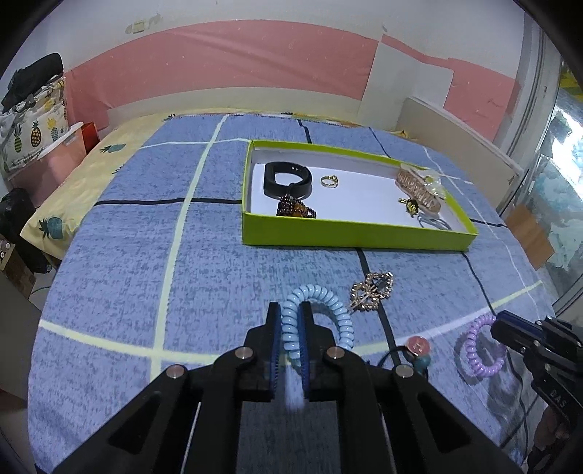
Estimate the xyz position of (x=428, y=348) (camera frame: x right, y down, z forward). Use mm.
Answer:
(100, 70, 127)

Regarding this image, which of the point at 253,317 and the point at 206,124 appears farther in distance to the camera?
the point at 206,124

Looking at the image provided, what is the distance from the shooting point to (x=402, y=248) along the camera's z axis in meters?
0.207

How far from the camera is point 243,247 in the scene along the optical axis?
182 millimetres

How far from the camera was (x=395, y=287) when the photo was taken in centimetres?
17.5

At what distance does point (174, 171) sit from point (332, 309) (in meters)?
0.246

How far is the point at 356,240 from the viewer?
18.8cm

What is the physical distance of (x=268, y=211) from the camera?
0.701 ft

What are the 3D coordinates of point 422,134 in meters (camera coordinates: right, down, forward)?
(0.802, -0.696, 1.034)

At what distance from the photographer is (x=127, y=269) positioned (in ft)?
0.490

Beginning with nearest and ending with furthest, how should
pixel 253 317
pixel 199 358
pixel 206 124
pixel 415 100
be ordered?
pixel 199 358 < pixel 253 317 < pixel 206 124 < pixel 415 100

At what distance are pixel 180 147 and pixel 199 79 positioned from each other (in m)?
1.154

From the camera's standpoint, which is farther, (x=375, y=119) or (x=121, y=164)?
(x=375, y=119)

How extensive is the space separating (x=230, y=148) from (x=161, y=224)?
6.73 inches

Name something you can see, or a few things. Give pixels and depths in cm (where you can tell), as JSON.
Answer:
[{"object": "gold barrette", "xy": [372, 291], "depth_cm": 16.8}, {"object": "blue spiral hair tie", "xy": [316, 316]}, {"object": "bedspread", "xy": [146, 255], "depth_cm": 16.2}, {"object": "green tray", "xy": [350, 233], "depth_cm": 18.1}]

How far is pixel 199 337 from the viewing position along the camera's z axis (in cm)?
12.9

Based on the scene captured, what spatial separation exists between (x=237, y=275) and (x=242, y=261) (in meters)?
0.014

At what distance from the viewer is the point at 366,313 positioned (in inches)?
6.14
